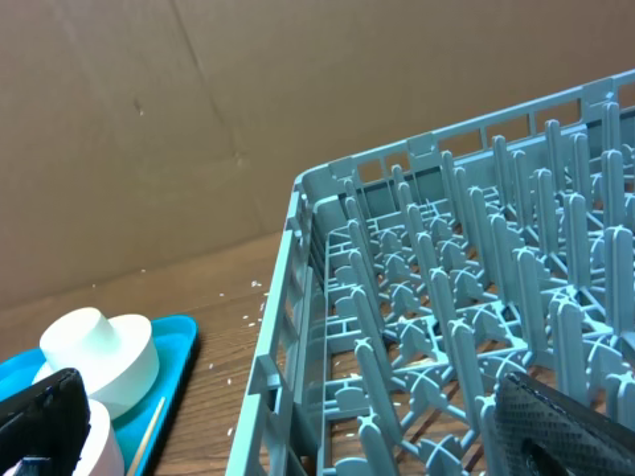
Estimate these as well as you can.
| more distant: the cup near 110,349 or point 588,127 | point 588,127 |
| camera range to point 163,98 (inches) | 22.1 |
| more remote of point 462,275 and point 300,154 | point 300,154 |
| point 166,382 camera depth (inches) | 15.8 |
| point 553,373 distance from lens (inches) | 11.6 |
